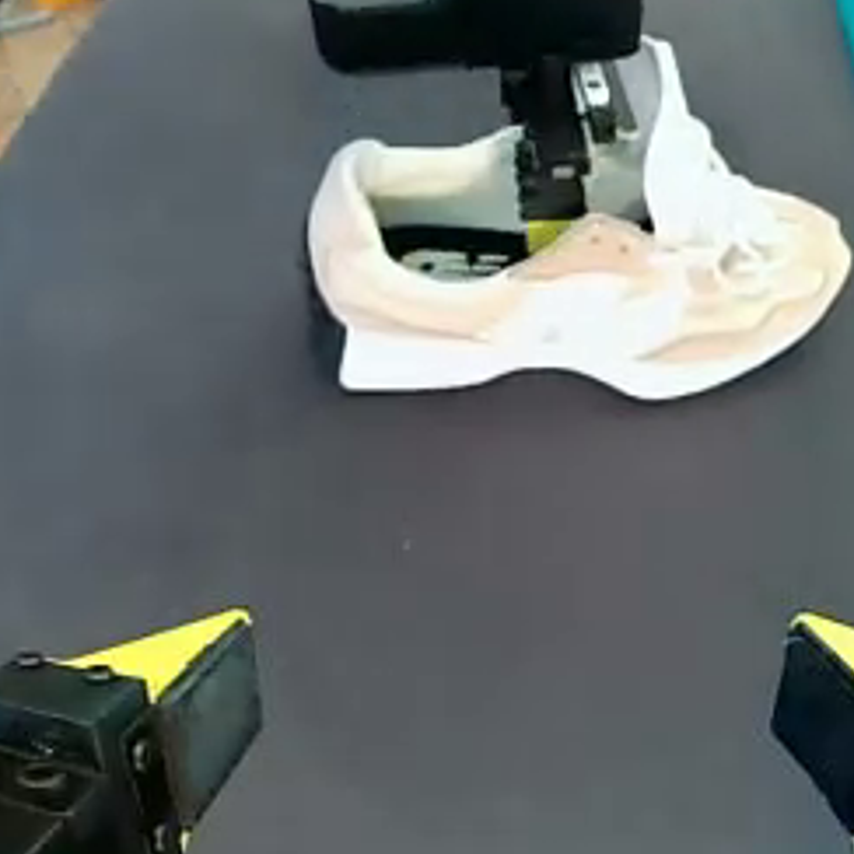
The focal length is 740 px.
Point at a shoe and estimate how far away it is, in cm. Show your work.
Position in the image: (677, 306)
Opposite edges: (345, 332), (758, 187)
Apparent size = sqrt((758 - 345)^2 + (332 - 187)^2) = 438 px
Physical size ≈ 21.7 cm
Distance = focal length * physical size / apparent size = 740 * 21.7 / 438 = 36.7 cm
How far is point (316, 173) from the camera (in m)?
0.43
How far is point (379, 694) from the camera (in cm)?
30.5
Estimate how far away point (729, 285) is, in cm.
34.2
